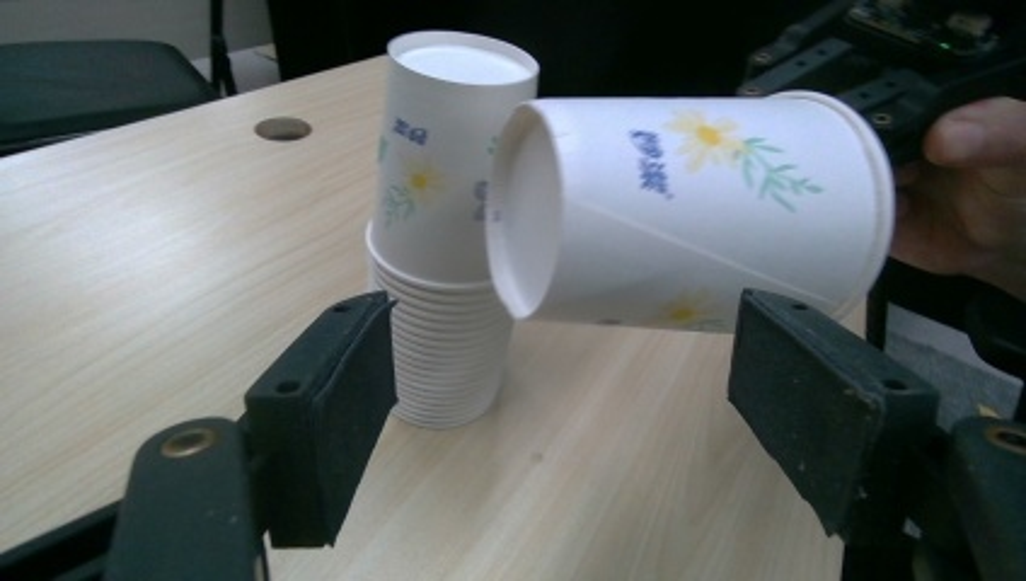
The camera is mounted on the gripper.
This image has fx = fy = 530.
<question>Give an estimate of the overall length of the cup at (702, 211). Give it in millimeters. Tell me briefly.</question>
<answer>End to end, the cup at (702, 211) spans about 105 mm.</answer>
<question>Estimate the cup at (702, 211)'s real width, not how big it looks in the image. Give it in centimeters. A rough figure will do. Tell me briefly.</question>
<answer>A grasp on the cup at (702, 211) requires a jaw opening of about 6 cm.</answer>
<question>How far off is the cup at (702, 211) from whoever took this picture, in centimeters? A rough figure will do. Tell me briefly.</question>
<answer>The camera is separated from the cup at (702, 211) by 12 cm.</answer>
